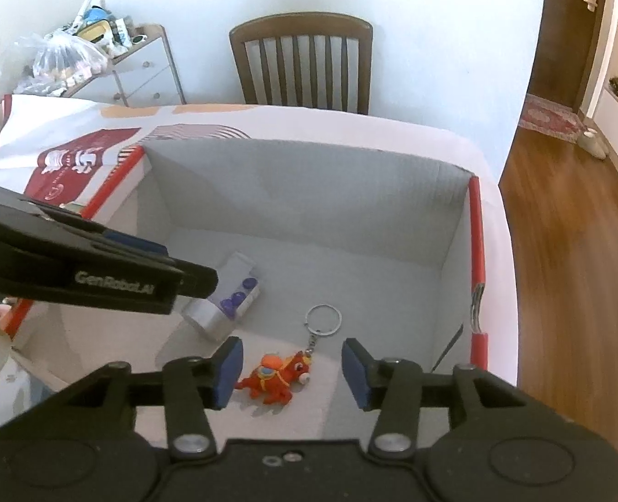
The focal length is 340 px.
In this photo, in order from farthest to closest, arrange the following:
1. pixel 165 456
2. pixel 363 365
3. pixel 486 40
pixel 486 40 > pixel 363 365 > pixel 165 456

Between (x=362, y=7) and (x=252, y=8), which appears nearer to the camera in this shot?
(x=362, y=7)

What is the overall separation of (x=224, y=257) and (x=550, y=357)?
1.177 meters

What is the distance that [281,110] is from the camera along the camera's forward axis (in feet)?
1.590

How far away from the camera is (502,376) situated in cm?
22.5

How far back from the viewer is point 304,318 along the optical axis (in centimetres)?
26.8

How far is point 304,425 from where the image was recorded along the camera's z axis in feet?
0.700

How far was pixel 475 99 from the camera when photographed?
0.959m

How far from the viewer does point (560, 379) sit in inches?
34.56

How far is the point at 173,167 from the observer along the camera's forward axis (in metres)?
0.280

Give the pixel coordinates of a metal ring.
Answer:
(323, 320)

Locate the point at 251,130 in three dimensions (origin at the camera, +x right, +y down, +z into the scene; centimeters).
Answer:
(-8.0, -16.9, 45.4)

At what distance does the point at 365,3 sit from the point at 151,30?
766mm

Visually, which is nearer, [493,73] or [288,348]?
[288,348]

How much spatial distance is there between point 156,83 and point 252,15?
428mm

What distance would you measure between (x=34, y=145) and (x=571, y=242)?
6.450ft

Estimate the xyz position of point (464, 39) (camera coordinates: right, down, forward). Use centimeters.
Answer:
(47.8, -64.6, 81.3)

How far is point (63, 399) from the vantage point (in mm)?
58

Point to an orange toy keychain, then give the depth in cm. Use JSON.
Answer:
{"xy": [278, 376], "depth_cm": 22.4}
